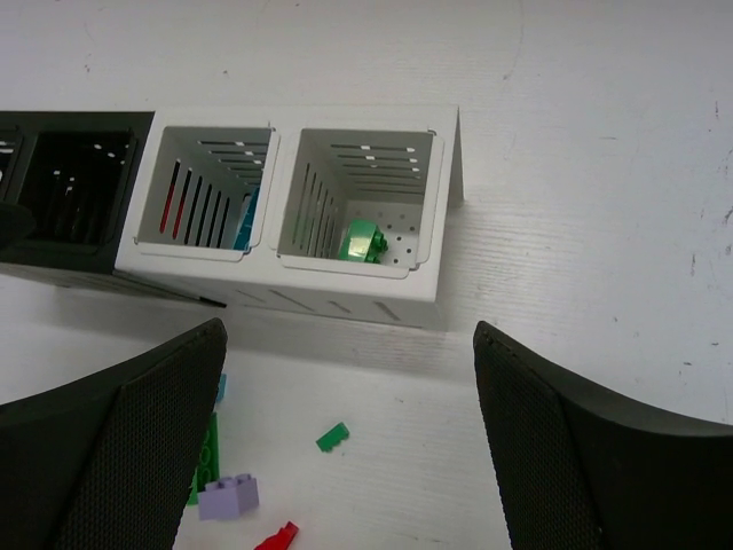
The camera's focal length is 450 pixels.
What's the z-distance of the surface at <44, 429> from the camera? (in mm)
66
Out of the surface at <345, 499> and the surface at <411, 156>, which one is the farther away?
surface at <345, 499>
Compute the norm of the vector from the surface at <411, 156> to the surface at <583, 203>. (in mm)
155
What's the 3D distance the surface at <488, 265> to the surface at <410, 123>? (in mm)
144
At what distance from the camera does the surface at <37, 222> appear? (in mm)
302
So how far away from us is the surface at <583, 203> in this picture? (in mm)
336
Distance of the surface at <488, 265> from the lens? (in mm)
342
